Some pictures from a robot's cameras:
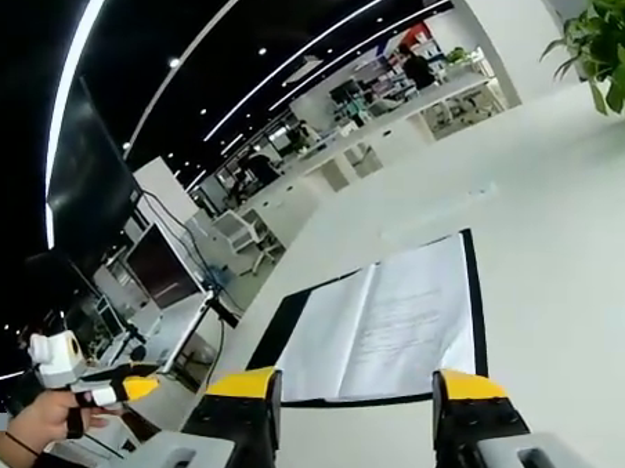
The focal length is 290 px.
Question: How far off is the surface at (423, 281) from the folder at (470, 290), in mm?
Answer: about 90 millimeters

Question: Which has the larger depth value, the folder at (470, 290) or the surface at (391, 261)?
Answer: the surface at (391, 261)

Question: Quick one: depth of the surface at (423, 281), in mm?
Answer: about 436 millimeters

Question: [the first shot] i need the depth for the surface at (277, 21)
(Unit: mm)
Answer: about 3353 millimeters

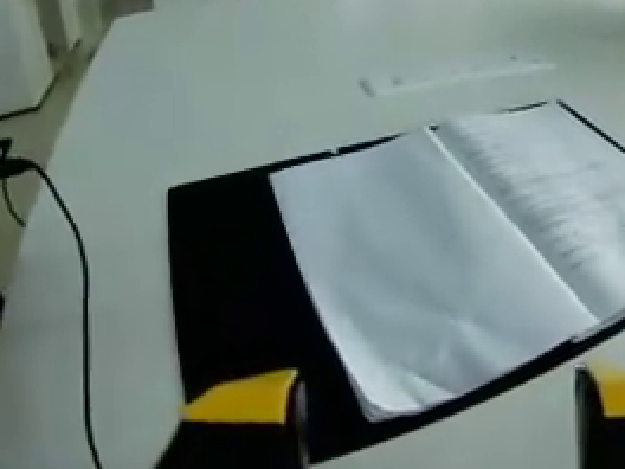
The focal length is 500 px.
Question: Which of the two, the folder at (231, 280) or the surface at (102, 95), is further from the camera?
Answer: the surface at (102, 95)

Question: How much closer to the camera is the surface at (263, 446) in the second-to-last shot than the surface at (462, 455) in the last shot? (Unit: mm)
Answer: 219 millimeters

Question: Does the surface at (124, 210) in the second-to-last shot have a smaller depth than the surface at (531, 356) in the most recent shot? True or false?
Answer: false

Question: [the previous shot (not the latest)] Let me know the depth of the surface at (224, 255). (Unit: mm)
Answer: about 3830 millimeters

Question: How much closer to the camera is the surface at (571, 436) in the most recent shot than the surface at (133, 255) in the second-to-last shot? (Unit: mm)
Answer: 545 millimeters

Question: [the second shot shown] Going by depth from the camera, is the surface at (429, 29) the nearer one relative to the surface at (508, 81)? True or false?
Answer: false

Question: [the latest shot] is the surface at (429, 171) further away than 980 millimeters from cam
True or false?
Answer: false

